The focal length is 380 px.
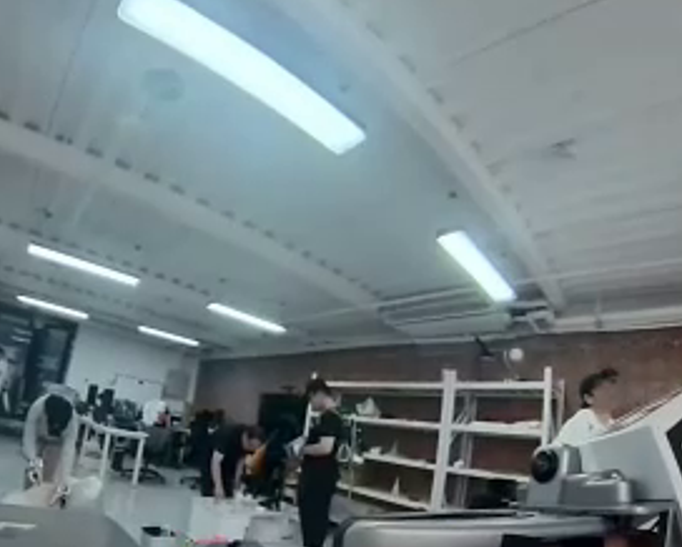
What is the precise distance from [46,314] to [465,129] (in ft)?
18.449

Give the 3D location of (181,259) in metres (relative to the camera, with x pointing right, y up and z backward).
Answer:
(-1.872, 0.214, -4.303)

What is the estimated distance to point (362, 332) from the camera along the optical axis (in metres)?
5.334

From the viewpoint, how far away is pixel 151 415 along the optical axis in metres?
4.588

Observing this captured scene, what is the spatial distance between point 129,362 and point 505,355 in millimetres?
4886

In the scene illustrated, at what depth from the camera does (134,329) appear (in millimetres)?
4967

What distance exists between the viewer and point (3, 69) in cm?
172.2

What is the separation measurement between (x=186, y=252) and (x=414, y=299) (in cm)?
270.4

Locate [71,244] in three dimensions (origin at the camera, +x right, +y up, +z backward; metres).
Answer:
(-3.256, 0.495, -3.969)

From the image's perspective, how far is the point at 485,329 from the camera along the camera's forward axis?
178.04 inches

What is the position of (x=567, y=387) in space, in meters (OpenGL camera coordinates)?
(2.450, -1.087, -3.842)

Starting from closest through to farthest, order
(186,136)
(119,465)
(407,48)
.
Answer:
(407,48), (186,136), (119,465)

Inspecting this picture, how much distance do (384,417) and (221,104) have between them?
3.942 m

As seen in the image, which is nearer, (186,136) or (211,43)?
(211,43)

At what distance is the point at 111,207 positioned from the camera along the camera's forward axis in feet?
10.622

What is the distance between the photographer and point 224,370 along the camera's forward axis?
19.759 feet

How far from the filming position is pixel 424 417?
14.362ft

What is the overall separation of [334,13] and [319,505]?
3289 millimetres

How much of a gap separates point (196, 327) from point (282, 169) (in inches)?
128.46

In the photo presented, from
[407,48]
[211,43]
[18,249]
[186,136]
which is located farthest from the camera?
[18,249]

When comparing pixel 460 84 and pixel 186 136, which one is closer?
pixel 460 84

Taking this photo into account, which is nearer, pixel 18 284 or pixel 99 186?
pixel 99 186

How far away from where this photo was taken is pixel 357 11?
1.702 m
